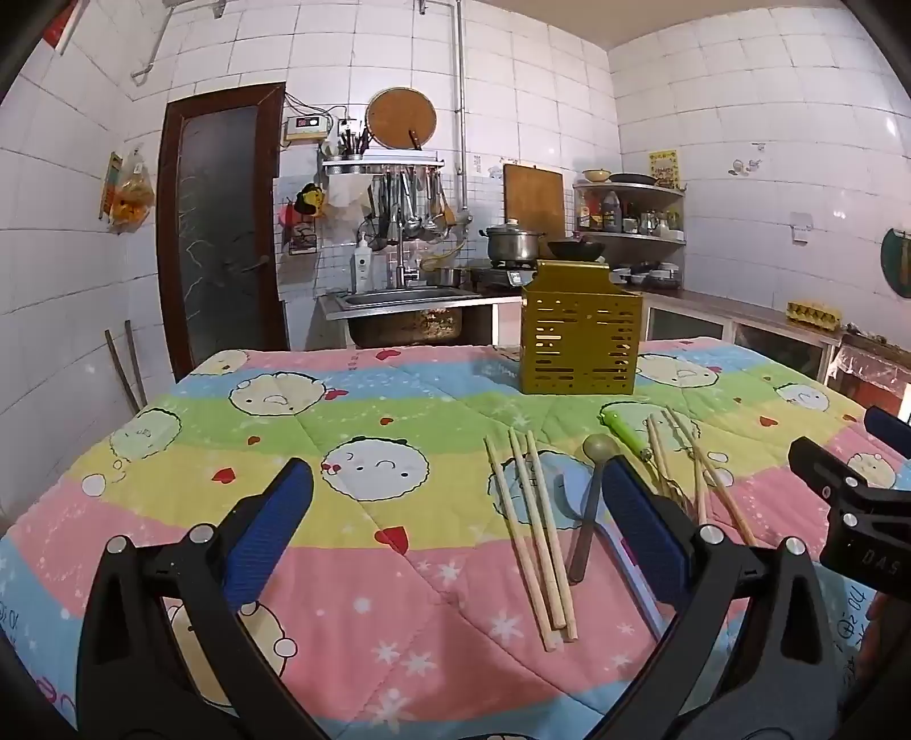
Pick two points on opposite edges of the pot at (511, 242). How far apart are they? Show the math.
Physical span: about 22.8 cm
Opposite edges: (488, 241), (538, 240)
Apparent span = sqrt((538 - 488)^2 + (241 - 240)^2) = 50 px
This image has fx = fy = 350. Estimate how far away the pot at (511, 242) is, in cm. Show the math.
Distance = focal length * physical span / apparent span = 350 * 22.8 / 50 = 159.6 cm
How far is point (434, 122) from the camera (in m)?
1.529
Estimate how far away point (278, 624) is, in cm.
13.2
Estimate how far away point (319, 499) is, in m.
0.242
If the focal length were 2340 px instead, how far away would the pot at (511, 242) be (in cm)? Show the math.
Distance = focal length * physical span / apparent span = 2340 * 22.8 / 50 = 1067.0 cm
